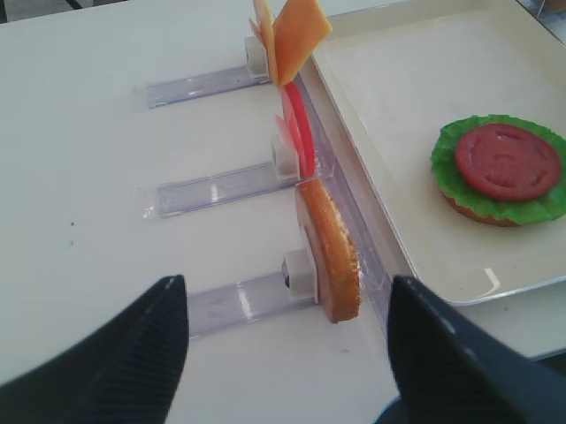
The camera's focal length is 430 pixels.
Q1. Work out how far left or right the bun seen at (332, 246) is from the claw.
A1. Roughly 28 mm to the right.

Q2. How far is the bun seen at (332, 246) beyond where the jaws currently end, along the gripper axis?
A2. Looks like 118 mm.

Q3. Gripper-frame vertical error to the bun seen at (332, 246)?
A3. The gripper should go 49 mm down.

